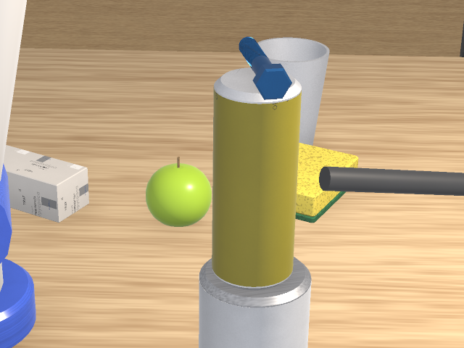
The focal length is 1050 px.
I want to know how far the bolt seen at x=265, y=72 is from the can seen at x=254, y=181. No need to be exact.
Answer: approximately 7 centimetres
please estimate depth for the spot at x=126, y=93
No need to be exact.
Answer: approximately 128 centimetres
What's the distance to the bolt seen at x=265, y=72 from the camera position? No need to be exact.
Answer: approximately 59 centimetres
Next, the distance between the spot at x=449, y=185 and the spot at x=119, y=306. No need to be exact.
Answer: approximately 33 centimetres
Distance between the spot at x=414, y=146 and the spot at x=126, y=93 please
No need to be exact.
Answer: approximately 36 centimetres
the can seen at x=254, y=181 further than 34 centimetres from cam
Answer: yes
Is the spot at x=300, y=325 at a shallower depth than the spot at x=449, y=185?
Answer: yes
